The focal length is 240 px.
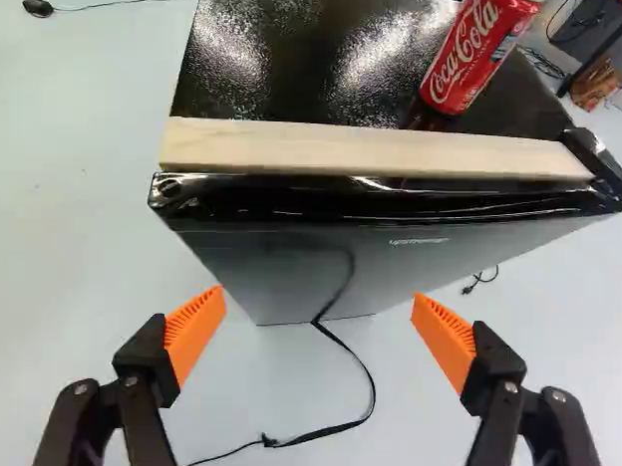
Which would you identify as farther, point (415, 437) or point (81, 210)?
point (81, 210)

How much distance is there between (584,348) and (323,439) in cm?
125.9

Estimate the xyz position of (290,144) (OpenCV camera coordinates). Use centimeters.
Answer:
(-1.8, -7.9, 22.0)

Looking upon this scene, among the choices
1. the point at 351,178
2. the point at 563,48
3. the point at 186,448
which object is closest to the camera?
the point at 351,178

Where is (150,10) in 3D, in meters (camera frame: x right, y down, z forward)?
(-1.129, -1.564, 1.733)

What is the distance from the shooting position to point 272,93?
0.261 m

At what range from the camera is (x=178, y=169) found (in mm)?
204

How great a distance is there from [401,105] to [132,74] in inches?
69.13

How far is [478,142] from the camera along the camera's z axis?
0.798ft

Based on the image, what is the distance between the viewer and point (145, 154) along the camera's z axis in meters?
1.158

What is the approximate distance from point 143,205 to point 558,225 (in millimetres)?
1270

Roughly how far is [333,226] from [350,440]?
88.7cm

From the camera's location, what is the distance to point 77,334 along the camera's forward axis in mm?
782

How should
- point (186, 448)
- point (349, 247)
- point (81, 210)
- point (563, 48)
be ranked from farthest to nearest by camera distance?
point (563, 48) > point (81, 210) > point (186, 448) > point (349, 247)

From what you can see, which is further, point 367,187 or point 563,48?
point 563,48

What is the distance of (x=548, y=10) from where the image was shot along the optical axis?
207.5cm

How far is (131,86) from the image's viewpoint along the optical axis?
1357 millimetres

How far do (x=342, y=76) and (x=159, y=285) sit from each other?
931 mm

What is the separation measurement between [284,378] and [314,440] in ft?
0.691

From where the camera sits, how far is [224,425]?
72.1cm

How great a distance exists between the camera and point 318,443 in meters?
0.738

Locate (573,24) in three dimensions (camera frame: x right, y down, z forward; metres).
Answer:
(2.414, -1.933, 2.016)

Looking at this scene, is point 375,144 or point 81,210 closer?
point 375,144
